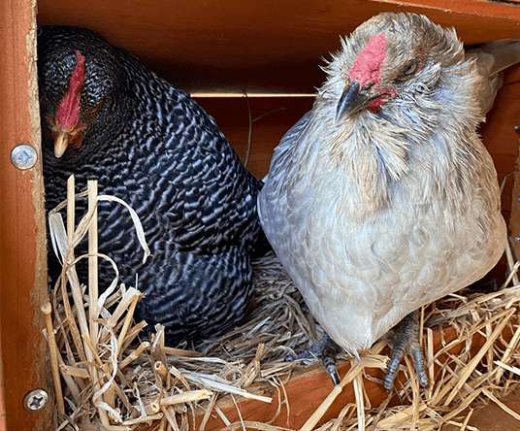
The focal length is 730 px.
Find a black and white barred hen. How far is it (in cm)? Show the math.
Location: (151, 181)
Edges: (55, 26), (236, 320)
Apparent span = √((236 - 55)² + (320 - 26)²) = 345 px
True span ≈ 32.0 cm
Depth = focal length · true span / apparent span = 730 · 32.0 / 345 = 67.7 cm
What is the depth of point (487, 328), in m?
0.719
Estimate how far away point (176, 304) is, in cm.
68.7
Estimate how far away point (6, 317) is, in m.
0.489
